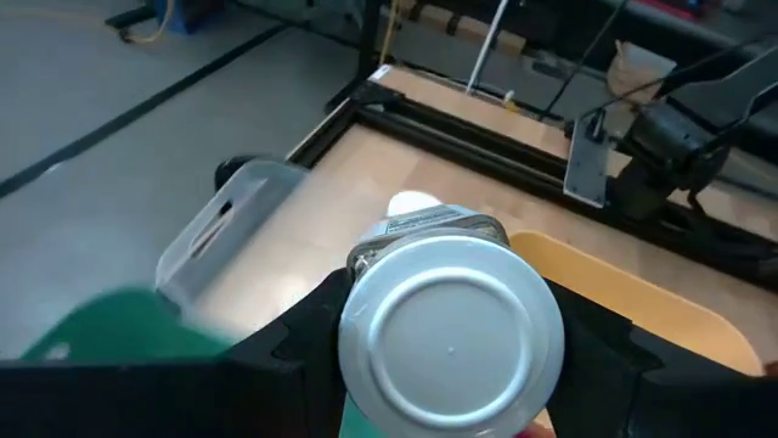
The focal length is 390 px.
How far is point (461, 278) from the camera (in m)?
0.079
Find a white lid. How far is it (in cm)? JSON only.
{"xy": [452, 338], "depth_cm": 8.0}
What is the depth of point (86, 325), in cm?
23.2
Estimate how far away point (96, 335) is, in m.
0.240
